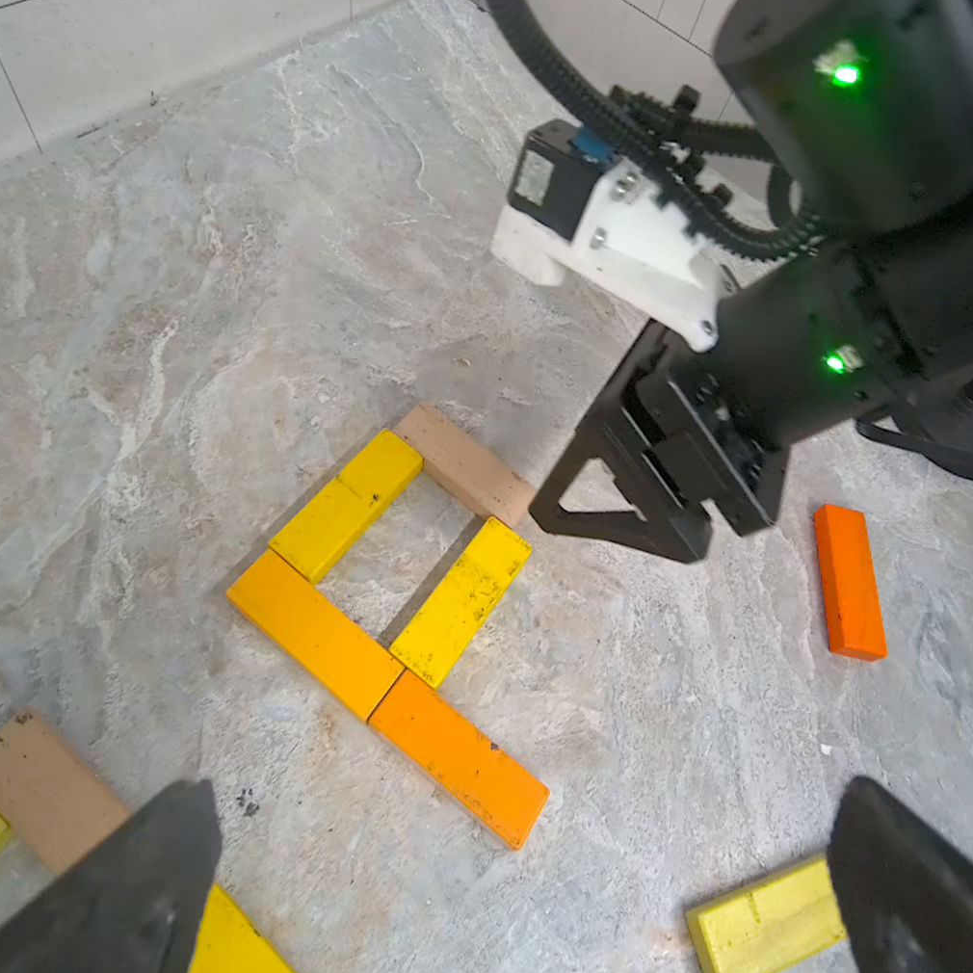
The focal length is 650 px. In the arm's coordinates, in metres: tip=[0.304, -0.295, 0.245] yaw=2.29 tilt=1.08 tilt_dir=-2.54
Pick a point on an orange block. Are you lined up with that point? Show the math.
Orange block: at (425, 727)
Spot straight below the gripper: (412, 868)
Offset right in the image ≈ 0.001 m
Offset up in the image ≈ 0.051 m
Image right, in the arm's axes = (cos(yaw), sin(yaw)) = (cos(2.29), sin(2.29)) = (-0.659, 0.752)
Image up, in the arm's axes = (-sin(yaw), cos(yaw)) = (-0.752, -0.659)
Move = offset right × image right + offset up × image up = 0.001 × (-0.659, 0.752) + 0.051 × (-0.752, -0.659) = (-0.039, -0.033) m
Goal = tip + move = (0.304, -0.295) + (-0.039, -0.033) = (0.265, -0.328) m
Length of the move = √((-0.039)² + (-0.033)²) = 0.051 m
Lined up (within 0.02 m)? 0.051 ≥ 0.02, so no
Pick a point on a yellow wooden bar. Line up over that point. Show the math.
Yellow wooden bar: at (437, 635)
Spot straight below the gripper: (412, 868)
Offset right in the image ≈ 0.004 m
Offset up in the image ≈ 0.091 m
Image right, in the arm's axes = (cos(yaw), sin(yaw)) = (cos(2.29), sin(2.29)) = (-0.659, 0.752)
Image up, in the arm's axes = (-sin(yaw), cos(yaw)) = (-0.752, -0.659)
Move = offset right × image right + offset up × image up = 0.004 × (-0.659, 0.752) + 0.091 × (-0.752, -0.659) = (-0.071, -0.057) m
Goal = tip + move = (0.304, -0.295) + (-0.071, -0.057) = (0.233, -0.352) m
Length of the move = √((-0.071)² + (-0.057)²) = 0.091 m
Lined up before moving (within 0.02 m)? 0.091 ≥ 0.02, so no
